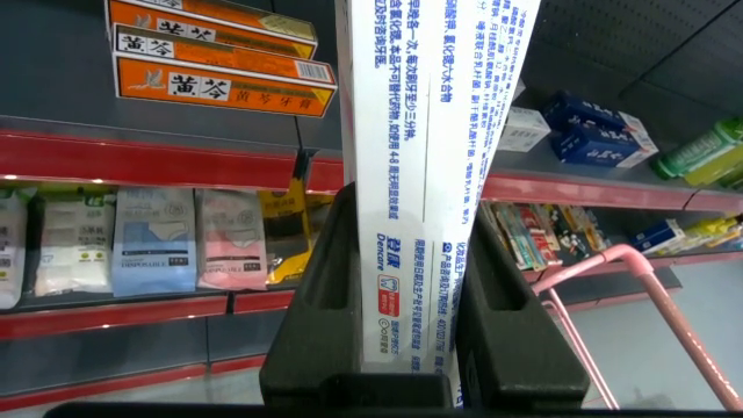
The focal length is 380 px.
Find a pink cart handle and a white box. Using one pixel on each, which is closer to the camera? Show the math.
Pink cart handle: pixel (700, 358), depth ≈ 61.9 cm
White box: pixel (527, 128), depth ≈ 51.8 cm
Compare the depths: 51.8 < 61.9
Answer: white box
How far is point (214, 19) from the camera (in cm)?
36.0
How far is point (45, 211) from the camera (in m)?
0.613
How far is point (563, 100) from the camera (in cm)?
63.7
